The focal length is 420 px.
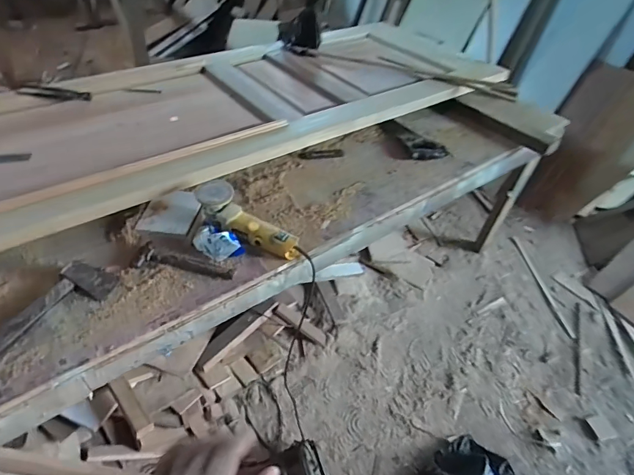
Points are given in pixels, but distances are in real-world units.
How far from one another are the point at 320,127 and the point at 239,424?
1119mm

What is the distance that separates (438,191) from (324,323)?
0.836 metres

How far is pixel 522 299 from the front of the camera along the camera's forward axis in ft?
7.178

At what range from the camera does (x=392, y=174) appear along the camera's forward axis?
4.442 feet

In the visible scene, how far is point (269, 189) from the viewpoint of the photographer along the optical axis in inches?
49.96

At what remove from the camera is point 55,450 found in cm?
129.9

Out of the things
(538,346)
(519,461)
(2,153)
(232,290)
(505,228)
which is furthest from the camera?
(505,228)

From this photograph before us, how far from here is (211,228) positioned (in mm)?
1081

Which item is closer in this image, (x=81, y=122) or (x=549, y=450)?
(x=81, y=122)

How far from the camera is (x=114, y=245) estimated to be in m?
1.057

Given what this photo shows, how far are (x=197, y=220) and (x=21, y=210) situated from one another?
0.414 m

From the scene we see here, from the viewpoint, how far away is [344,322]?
1.904m

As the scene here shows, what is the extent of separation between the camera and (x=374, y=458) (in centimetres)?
156.7

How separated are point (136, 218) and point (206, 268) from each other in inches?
10.78

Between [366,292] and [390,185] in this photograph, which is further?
[366,292]

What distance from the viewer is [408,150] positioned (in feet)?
4.857

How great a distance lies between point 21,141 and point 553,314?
2.303 metres

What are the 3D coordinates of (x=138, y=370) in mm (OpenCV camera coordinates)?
(-621, 464, 1455)

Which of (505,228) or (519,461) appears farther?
(505,228)

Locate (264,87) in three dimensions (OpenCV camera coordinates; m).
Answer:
(-0.196, -0.558, 1.566)

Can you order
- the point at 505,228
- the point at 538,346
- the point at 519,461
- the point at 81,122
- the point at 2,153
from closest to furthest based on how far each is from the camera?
the point at 2,153
the point at 81,122
the point at 519,461
the point at 538,346
the point at 505,228

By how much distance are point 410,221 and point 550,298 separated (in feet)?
2.617

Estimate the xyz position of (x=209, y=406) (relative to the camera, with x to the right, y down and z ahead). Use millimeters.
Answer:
(-402, 632, 1571)
